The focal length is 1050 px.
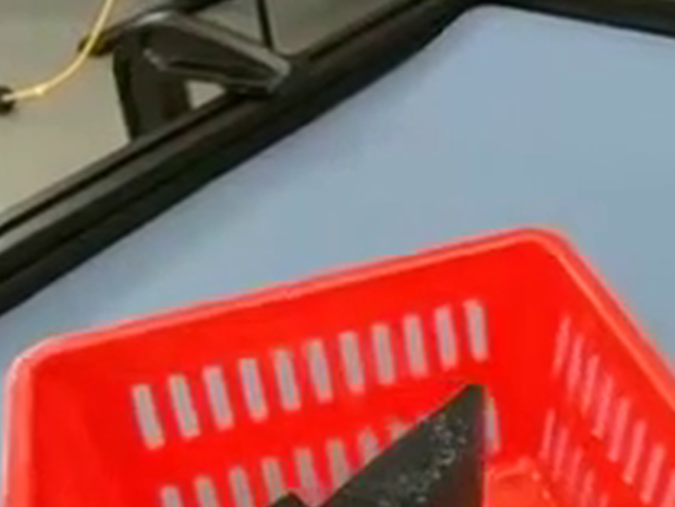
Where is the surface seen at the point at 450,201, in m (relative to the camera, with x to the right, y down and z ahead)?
(0.038, -0.017, 0.347)

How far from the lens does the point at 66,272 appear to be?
0.342 metres

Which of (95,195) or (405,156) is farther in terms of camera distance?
(405,156)

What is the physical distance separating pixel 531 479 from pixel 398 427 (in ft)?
0.107

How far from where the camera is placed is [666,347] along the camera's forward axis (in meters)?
0.273

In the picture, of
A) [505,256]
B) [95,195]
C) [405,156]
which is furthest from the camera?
[405,156]

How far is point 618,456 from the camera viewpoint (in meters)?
0.197

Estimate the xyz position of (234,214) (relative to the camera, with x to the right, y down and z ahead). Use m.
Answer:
(-0.032, -0.013, 0.358)

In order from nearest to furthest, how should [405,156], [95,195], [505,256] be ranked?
[505,256] → [95,195] → [405,156]

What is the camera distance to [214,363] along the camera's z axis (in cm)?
22.0

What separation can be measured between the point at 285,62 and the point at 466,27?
112 mm

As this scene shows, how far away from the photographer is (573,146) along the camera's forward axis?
14.49 inches

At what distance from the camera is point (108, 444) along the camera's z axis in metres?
0.218

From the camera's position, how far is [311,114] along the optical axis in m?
0.408

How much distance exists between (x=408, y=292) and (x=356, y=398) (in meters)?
0.026

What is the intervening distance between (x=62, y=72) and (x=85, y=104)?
0.726ft

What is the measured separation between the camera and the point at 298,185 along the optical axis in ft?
1.213

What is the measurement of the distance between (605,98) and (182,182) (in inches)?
6.36

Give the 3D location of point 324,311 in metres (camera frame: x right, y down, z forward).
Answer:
(-0.002, 0.012, 0.221)

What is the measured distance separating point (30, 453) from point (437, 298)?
8.4 cm

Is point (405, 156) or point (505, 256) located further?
point (405, 156)

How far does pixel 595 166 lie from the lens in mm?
355
